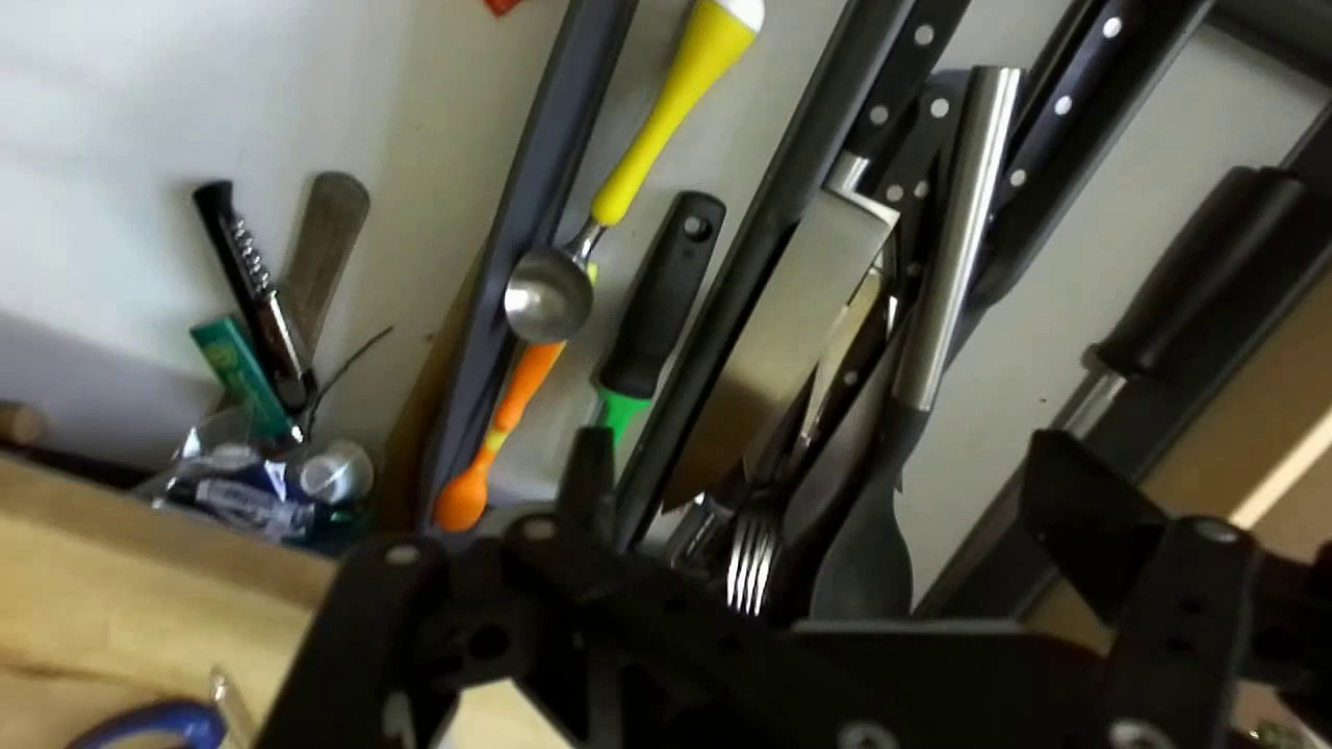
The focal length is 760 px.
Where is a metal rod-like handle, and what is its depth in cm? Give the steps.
Pixel: (992, 92)
Edges: (914, 407), (999, 68)
Size in pixels = sqrt((999 - 914)^2 + (407 - 68)^2) = 349 px
True size: about 15.7 cm
Distance from the camera = focal length * true size / size in pixels = 760 * 15.7 / 349 = 34.2 cm
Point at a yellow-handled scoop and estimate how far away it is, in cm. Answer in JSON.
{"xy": [547, 292], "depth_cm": 36.4}
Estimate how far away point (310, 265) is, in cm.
40.2
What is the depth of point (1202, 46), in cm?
33.8
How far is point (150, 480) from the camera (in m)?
0.440
